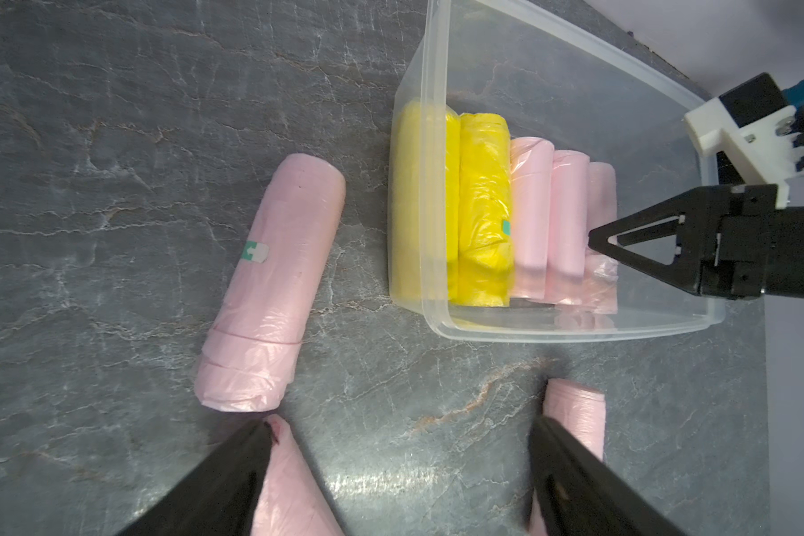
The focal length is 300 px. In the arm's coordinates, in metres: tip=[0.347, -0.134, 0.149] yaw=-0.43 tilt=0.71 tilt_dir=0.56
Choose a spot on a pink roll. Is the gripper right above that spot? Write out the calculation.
Pink roll: at (253, 345)
Spot straight below the gripper: (314, 358)
Offset right in the image ≈ -0.041 m
Offset up in the image ≈ 0.017 m
Image right, in the arm's axes = (cos(yaw), sin(yaw)) = (cos(-0.43), sin(-0.43)) = (0.909, -0.417)
Image up, in the arm's axes = (-sin(yaw), cos(yaw)) = (0.417, 0.909)
Move = offset right * image right + offset up * image up = -0.041 * (0.909, -0.417) + 0.017 * (0.417, 0.909) = (-0.030, 0.033) m
New position = tip + move = (0.347, -0.134) + (-0.030, 0.033) = (0.317, -0.101) m
Distance to move = sqrt((-0.030)^2 + 0.033^2) = 0.045 m
Lined up (within 0.02 m)? 0.045 >= 0.02, so no
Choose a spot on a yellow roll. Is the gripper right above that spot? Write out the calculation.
Yellow roll: at (485, 265)
Spot straight below the gripper: (314, 358)
Offset right in the image ≈ 0.111 m
Offset up in the image ≈ 0.062 m
Image right, in the arm's axes = (cos(yaw), sin(yaw)) = (cos(-0.43), sin(-0.43)) = (0.909, -0.417)
Image up, in the arm's axes = (-sin(yaw), cos(yaw)) = (0.417, 0.909)
Move = offset right * image right + offset up * image up = 0.111 * (0.909, -0.417) + 0.062 * (0.417, 0.909) = (0.127, 0.010) m
New position = tip + move = (0.347, -0.134) + (0.127, 0.010) = (0.474, -0.124) m
Distance to move = sqrt(0.127^2 + 0.010^2) = 0.127 m
Lined up (within 0.02 m)? 0.127 >= 0.02, so no
